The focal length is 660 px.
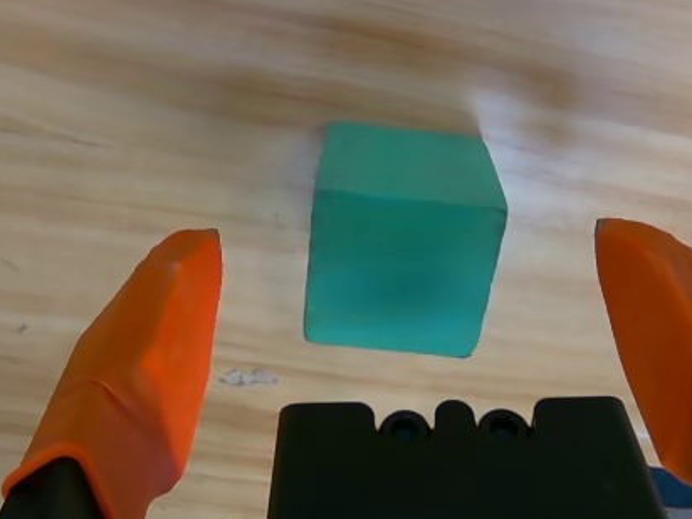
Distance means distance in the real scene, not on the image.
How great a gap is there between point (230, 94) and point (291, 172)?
26mm

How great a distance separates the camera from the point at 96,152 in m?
0.176

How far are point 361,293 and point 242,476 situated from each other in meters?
0.123

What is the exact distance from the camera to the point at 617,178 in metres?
0.173

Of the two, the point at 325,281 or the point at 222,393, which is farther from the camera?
the point at 222,393

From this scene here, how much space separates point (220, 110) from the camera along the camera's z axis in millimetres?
168

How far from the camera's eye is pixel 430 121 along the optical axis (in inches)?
6.56

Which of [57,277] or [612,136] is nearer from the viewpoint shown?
[612,136]

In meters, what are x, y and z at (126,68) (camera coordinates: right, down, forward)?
(-0.055, -0.048, 0.163)

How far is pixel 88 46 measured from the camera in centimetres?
16.1

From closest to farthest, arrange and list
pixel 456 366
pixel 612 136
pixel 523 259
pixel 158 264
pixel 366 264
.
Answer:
pixel 158 264
pixel 366 264
pixel 612 136
pixel 523 259
pixel 456 366

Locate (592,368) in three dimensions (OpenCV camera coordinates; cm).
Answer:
(7.8, 3.4, 20.8)

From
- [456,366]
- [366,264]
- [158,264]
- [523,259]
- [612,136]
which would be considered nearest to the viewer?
[158,264]

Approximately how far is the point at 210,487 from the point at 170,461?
5.68 inches

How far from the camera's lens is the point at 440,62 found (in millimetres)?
158

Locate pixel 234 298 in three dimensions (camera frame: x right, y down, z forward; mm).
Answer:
(-33, 11, 199)

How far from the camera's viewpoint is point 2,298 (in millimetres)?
203

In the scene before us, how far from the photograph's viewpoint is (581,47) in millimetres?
154

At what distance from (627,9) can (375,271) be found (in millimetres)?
86

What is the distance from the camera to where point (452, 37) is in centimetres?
15.5

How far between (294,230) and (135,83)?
5.7 centimetres

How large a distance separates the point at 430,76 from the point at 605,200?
2.35 inches

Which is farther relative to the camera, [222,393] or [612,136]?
[222,393]
